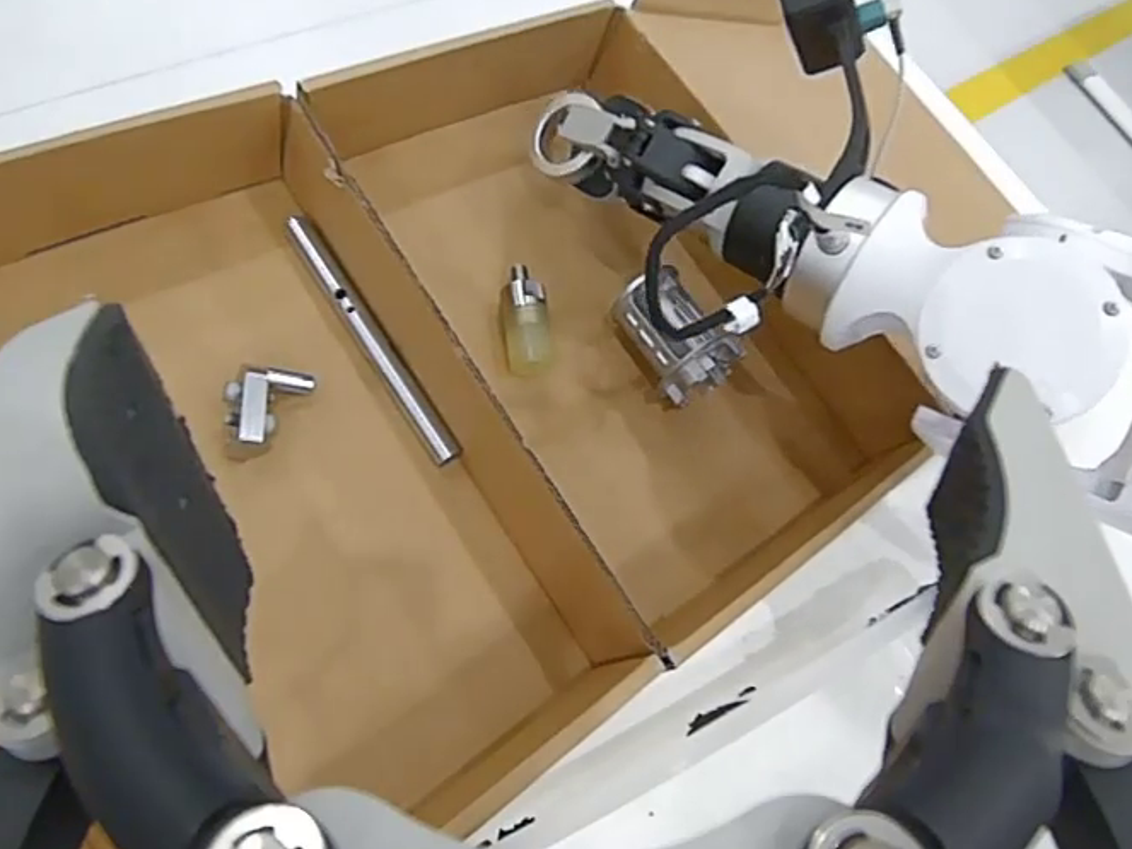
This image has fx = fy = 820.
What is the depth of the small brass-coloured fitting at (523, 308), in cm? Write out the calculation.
Physical size ≈ 5.7 cm
Endpoints: (521, 265), (527, 369)
Apparent size = √((527 − 521)² + (369 − 265)²) = 104 px
Distance from the camera = focal length × physical size / apparent size = 820 × 5.7 / 104 = 44.9 cm
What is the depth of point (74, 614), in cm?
7.5
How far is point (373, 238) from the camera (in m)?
0.383
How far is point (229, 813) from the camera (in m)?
0.063
